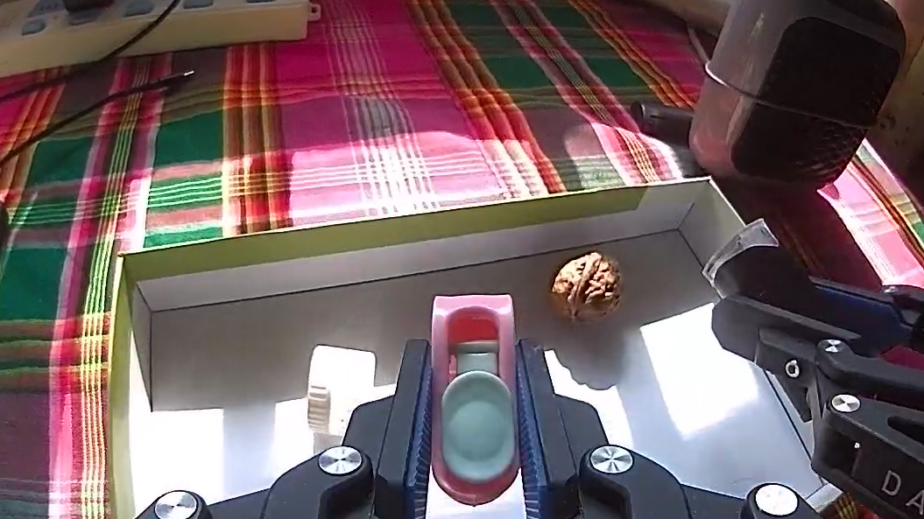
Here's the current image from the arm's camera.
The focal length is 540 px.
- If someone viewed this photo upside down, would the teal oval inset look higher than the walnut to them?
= yes
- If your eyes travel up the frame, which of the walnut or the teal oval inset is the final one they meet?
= the walnut
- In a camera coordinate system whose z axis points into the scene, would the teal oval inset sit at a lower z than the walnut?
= yes
